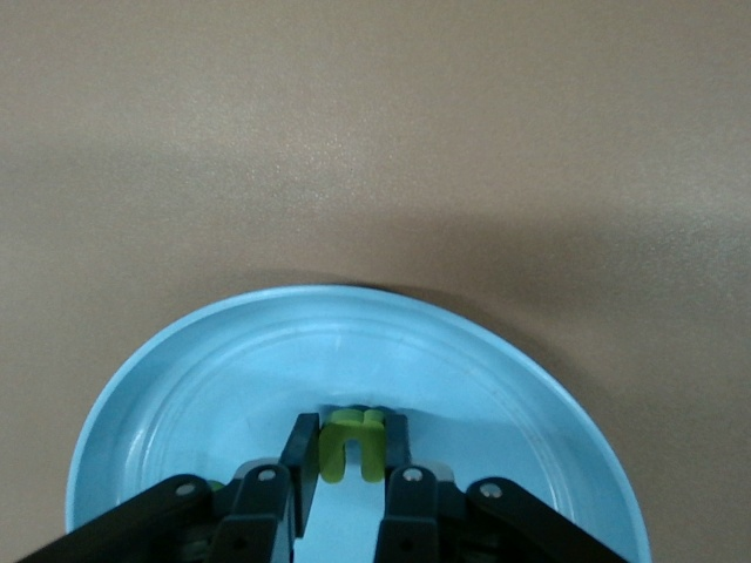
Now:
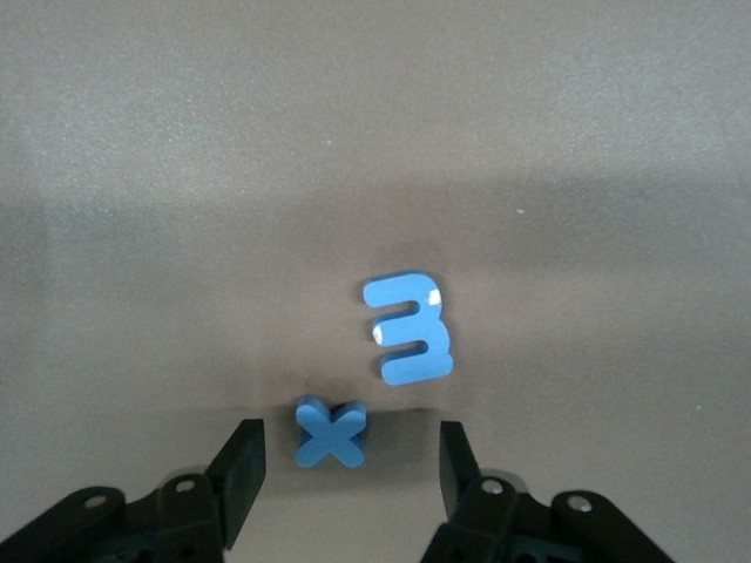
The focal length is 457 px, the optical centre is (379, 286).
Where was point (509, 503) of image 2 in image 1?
on the gripper
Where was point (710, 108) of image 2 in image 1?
out of view
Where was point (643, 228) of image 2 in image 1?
out of view
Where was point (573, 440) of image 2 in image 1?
out of view
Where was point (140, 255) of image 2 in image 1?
out of view
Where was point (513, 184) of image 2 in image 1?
out of view
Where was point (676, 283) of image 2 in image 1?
out of view
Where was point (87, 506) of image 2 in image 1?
on the gripper
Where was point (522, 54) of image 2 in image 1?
out of view
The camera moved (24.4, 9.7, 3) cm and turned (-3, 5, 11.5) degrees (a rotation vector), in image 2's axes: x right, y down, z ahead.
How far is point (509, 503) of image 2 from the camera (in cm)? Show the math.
Same point in image 1: it moves with the camera, so can't triangulate
Depth by eye ~ 10.7 cm
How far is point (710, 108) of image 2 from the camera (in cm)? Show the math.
Same point in image 1: out of view, so can't triangulate
Depth by eye ~ 13.7 cm
